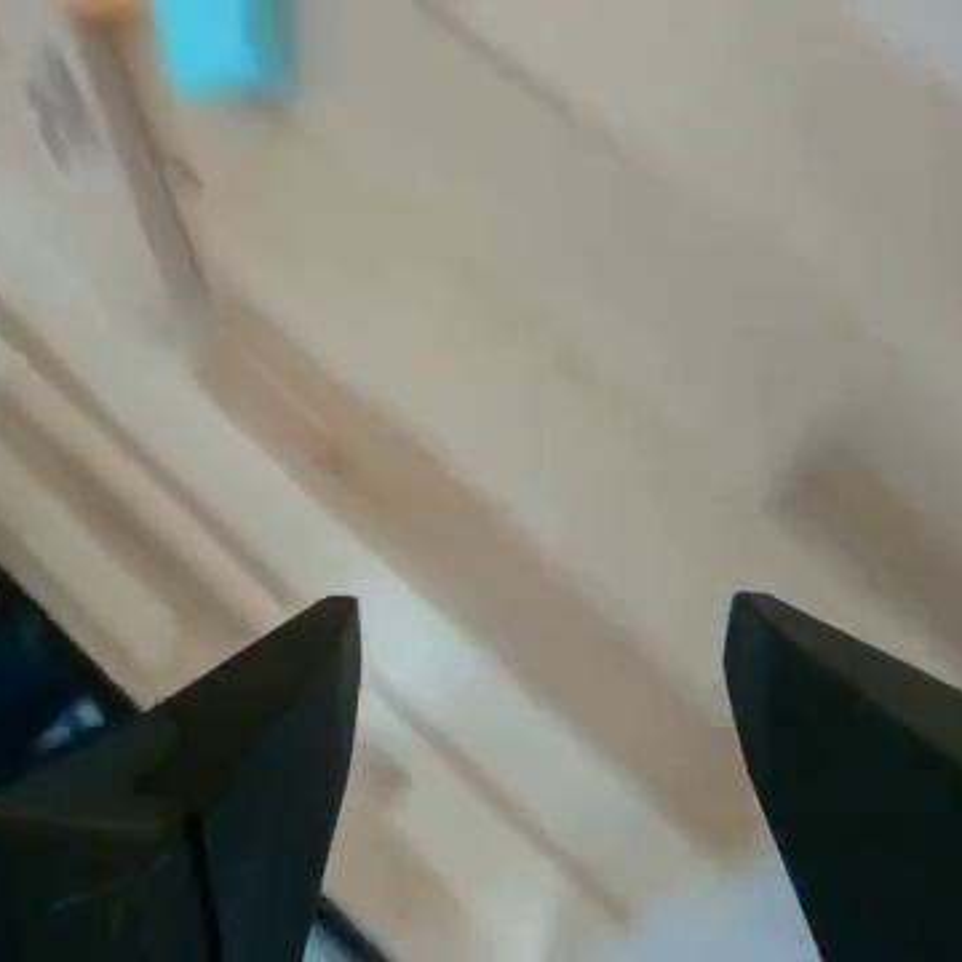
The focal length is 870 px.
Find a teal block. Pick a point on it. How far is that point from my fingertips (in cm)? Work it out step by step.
Where the fingertips would meet: pixel (547, 635), depth ≈ 10.9 cm
Teal block: pixel (220, 41), depth ≈ 21.2 cm
Ahead = object depth - fingertip depth = 21.2 - 10.9 = 10.3 cm
Right of the fingertips ≈ -7.0 cm
Down from the fingertips ≈ -12.9 cm
Distance = √(ahead² + right² + down²) = √(10.3² + (-7.0)² + (-12.9)²) = 17.9 cm
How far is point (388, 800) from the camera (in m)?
0.30
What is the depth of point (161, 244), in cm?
25.2
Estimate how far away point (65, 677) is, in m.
0.36
